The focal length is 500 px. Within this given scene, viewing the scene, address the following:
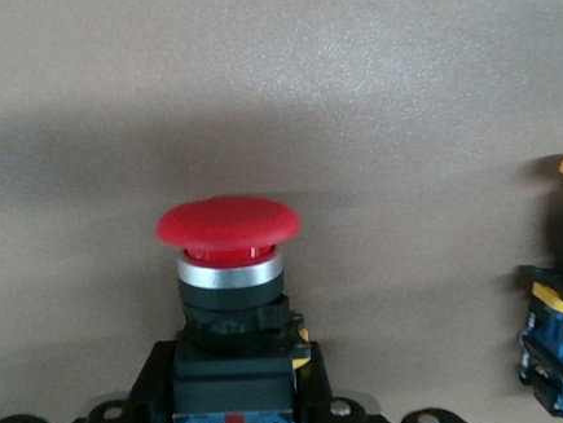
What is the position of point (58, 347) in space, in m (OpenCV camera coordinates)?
(-0.071, 0.043, 0.158)

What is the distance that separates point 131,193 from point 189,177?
0.018m

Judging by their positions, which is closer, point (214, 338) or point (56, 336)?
point (214, 338)

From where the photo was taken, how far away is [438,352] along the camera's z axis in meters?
0.165

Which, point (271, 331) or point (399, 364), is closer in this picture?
point (271, 331)

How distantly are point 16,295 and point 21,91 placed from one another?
63 mm

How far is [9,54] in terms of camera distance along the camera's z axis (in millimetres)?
141

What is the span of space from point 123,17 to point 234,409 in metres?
0.113

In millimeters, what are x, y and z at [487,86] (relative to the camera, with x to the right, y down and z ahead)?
(62, -38, 149)

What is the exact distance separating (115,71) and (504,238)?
5.08 inches

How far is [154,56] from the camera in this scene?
0.469 ft

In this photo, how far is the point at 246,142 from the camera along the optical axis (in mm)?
149

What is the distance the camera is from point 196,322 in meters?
0.134

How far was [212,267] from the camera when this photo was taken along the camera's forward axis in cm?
12.6

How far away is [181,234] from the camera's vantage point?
0.410 feet

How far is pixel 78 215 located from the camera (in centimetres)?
15.1

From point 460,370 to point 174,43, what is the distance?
137 millimetres

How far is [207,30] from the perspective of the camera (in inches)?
5.60

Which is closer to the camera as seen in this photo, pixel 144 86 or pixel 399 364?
pixel 144 86

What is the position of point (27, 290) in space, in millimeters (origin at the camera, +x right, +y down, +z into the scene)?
(-79, 24, 154)

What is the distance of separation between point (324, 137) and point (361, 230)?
3.1 cm
